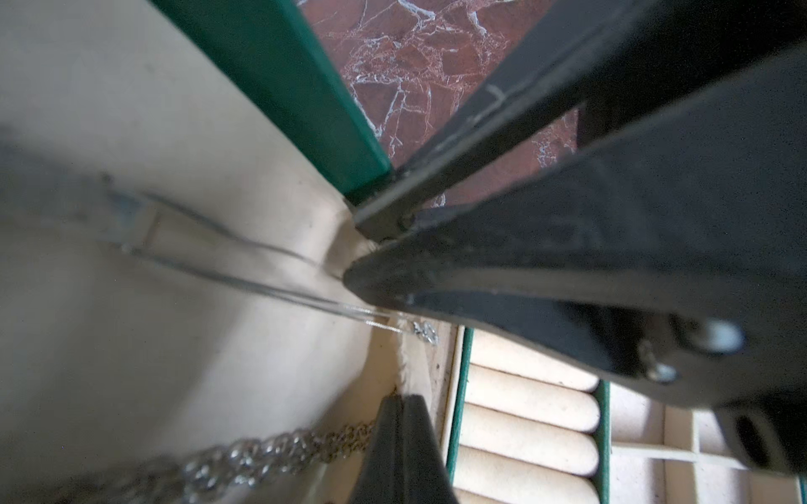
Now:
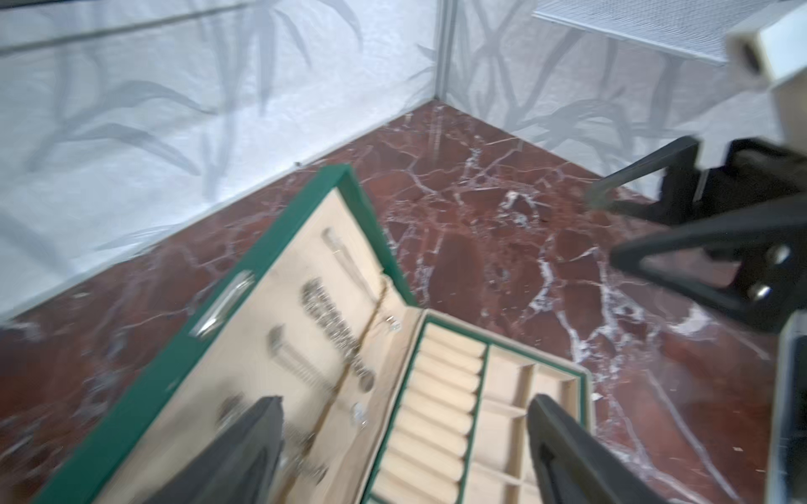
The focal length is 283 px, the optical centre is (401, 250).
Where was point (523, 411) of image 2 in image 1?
[680, 446]
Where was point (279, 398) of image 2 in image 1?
moved
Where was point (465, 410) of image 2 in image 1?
[579, 477]
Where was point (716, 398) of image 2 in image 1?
out of view
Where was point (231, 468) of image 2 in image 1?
on the gripper
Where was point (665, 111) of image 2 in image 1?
out of view
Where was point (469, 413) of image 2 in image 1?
[588, 481]
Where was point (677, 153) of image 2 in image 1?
moved
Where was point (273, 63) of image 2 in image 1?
out of view
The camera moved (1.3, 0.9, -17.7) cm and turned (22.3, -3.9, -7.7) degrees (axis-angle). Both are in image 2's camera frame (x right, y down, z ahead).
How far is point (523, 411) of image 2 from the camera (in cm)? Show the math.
In image 1: (680, 446)
Lens distortion: small, but non-square pixels can throw off triangulation
Estimated depth: about 25.6 cm
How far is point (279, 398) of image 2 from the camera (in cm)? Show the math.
In image 1: it moved, so can't triangulate
Estimated depth: about 9.6 cm
